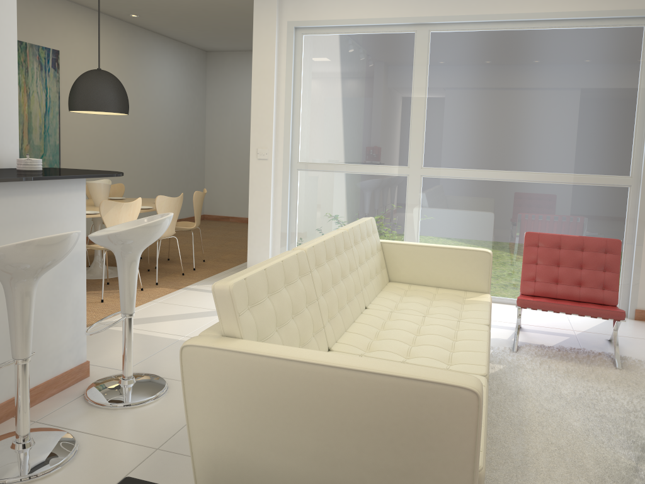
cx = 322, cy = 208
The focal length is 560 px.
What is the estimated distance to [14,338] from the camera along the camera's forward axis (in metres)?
2.36

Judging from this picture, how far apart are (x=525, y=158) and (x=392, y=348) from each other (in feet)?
10.4

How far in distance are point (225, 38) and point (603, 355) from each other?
742 centimetres

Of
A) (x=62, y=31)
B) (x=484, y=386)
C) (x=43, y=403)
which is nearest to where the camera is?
(x=484, y=386)

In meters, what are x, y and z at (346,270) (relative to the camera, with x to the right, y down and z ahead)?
(0.13, 0.35, 3.18)

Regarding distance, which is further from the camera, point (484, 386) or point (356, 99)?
point (356, 99)

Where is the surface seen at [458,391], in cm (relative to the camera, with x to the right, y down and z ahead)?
(39, 52, 159)

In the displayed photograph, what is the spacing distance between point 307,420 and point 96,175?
2035mm

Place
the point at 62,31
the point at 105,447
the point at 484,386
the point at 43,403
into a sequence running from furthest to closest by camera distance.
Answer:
the point at 62,31 → the point at 43,403 → the point at 105,447 → the point at 484,386

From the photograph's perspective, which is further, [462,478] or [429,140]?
[429,140]

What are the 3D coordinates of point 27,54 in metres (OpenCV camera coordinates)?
(-3.46, -1.81, 6.54)

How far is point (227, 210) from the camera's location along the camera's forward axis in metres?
10.7

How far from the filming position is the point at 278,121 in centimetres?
585

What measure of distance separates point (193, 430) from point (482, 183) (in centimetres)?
412

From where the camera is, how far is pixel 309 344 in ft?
8.01

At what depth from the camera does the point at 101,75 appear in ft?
18.6

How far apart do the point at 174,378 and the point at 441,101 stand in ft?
11.7

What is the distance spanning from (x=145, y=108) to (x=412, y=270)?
6.21 metres

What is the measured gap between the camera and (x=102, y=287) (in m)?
4.93

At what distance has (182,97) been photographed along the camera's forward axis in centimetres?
984

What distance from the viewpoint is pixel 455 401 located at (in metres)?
1.59

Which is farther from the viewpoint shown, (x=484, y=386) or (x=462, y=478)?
(x=484, y=386)

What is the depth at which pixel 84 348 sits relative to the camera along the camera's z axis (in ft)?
10.8
